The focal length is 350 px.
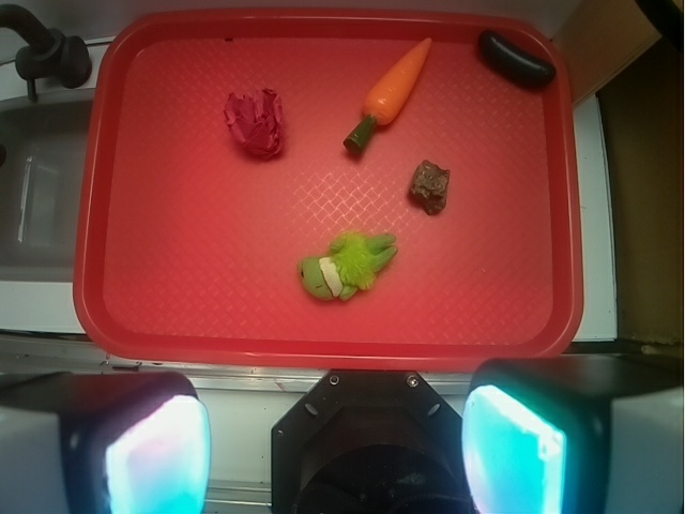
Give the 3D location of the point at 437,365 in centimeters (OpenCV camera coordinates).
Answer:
(8.5, 7.9, 26.7)

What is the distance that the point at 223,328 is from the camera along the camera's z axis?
0.288m

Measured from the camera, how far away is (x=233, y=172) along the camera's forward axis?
0.300m

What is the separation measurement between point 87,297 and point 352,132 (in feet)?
0.841

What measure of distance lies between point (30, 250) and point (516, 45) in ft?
1.575

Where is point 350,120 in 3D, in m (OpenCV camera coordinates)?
(0.022, -0.121, 0.301)

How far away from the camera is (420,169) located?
0.282m

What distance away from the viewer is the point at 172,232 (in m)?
0.296

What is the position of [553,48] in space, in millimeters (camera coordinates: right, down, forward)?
(198, -185, 284)

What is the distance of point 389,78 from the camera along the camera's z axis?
11.27 inches

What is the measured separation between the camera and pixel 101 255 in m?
0.293

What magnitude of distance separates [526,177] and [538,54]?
10.9 cm

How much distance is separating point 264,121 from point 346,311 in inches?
6.46

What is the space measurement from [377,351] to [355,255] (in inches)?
3.02

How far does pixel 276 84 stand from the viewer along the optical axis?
305 mm

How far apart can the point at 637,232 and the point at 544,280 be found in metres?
0.083

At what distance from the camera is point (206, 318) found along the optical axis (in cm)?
28.8

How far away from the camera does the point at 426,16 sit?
0.947ft
